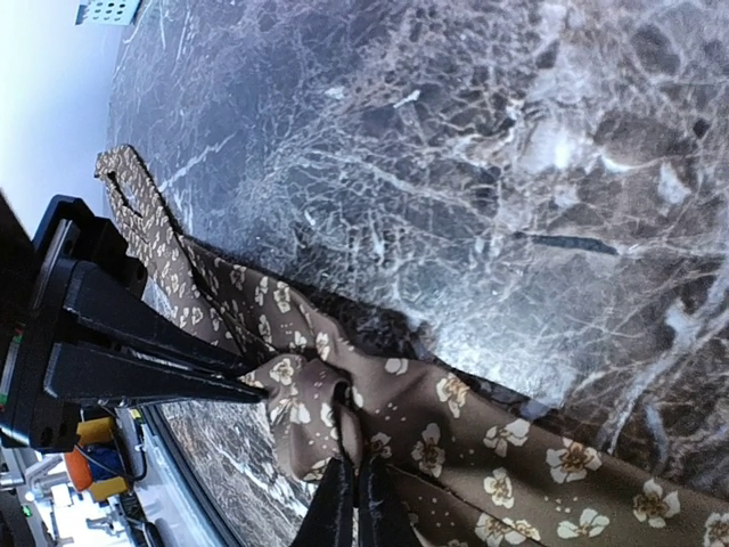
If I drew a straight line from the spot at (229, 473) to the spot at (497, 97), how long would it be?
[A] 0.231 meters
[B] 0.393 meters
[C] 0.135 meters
A
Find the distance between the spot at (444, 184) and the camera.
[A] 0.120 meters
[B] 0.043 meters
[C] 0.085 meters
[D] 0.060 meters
C
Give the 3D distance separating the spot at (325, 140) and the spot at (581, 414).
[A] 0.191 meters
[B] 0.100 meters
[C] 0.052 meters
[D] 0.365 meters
B
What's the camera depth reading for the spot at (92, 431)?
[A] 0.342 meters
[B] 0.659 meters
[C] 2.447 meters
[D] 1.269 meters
B
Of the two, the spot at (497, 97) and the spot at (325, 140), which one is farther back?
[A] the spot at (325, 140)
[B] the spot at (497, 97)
A
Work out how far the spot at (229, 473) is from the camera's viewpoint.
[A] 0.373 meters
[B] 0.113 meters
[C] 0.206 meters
C
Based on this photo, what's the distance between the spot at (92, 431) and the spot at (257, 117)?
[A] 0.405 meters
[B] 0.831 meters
B
